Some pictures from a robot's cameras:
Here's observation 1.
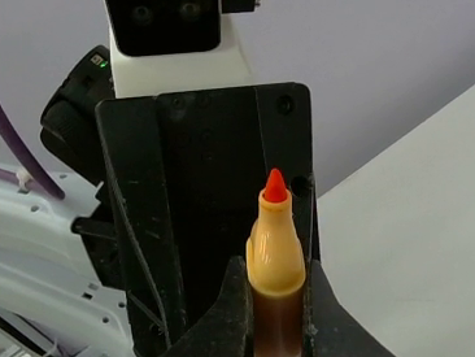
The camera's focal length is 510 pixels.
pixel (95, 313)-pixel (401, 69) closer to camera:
pixel (95, 313)
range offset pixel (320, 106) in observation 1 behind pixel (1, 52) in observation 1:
12 cm
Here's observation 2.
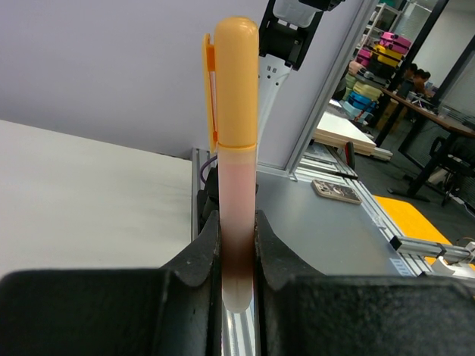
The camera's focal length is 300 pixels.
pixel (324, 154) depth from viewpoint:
111 cm
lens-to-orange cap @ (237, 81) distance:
9 cm
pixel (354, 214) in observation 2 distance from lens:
82 cm
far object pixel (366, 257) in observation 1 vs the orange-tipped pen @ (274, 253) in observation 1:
pixel (366, 257) in observation 1
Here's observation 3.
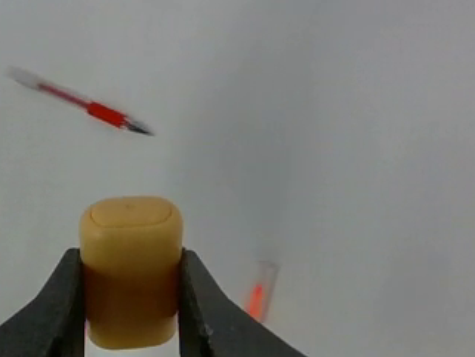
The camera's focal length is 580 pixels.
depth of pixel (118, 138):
42 cm
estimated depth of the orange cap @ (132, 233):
13 cm
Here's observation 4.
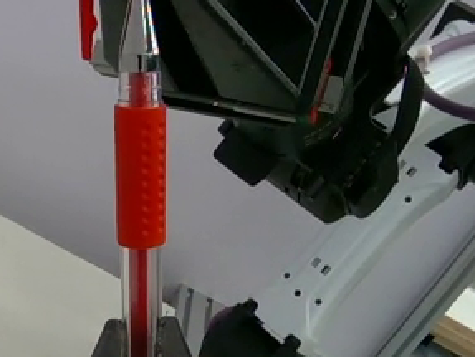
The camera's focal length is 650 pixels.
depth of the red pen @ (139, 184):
12 cm
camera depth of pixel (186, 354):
12 cm
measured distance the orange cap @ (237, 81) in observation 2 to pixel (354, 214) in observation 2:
81 cm
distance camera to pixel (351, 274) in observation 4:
54 cm
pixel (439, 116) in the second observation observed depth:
365 cm
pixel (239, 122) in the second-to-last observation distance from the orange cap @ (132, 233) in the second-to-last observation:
29 cm
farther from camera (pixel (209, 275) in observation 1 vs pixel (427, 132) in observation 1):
pixel (427, 132) in observation 1
